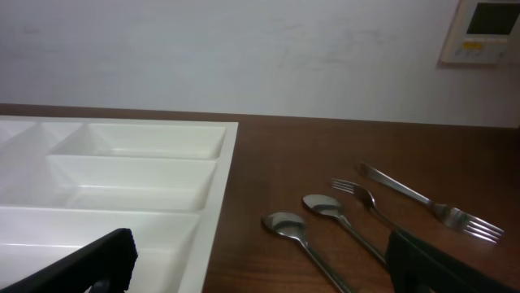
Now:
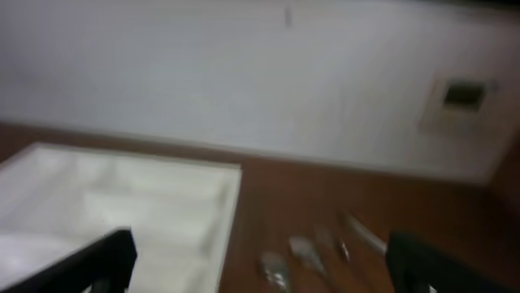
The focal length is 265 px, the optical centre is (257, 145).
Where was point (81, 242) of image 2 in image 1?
[39, 207]
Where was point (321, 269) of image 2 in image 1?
[344, 221]
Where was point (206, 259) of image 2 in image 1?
[197, 212]
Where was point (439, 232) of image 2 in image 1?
[480, 173]
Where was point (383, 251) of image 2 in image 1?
[416, 195]
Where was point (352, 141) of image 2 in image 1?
[362, 88]
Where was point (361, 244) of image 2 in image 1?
[389, 191]
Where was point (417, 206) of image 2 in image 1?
[446, 149]
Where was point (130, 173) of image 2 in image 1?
[108, 138]
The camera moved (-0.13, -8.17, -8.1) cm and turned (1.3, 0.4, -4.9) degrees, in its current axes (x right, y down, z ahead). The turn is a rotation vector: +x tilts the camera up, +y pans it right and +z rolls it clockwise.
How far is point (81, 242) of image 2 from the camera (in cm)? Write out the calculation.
Same point in image 1: (39, 207)
Lens distortion: small
With the camera's turn undone = (39, 207) rotated by (-1.3, -0.4, 4.9) degrees = (30, 195)
Parallax in x = 30 - 81 = -51 px
Pixels from centre = 30 - 257 = -227 px
Depth = (focal length * move right - pixels from centre * move ahead) / parallax = (265 * (-0.13) - (-227) * (-8.1)) / (-51) = (-34.45 - 1838.7) / (-51) = -1873.15 / (-51) = 36.7 cm
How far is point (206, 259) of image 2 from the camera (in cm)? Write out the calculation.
Same point in image 1: (197, 212)
Lens distortion: small
With the camera's turn undone = (197, 212) rotated by (-1.3, -0.4, 4.9) degrees = (189, 213)
Parallax in y = 213 - 259 = -46 px
Pixels from centre = 213 - 145 = 68 px
Depth = (focal length * move down - pixels from centre * move ahead) / parallax = (265 * (-8.17) - 68 * (-8.1)) / (-46) = (-2165.05 - (-550.8)) / (-46) = -1614.25 / (-46) = 35.1 cm
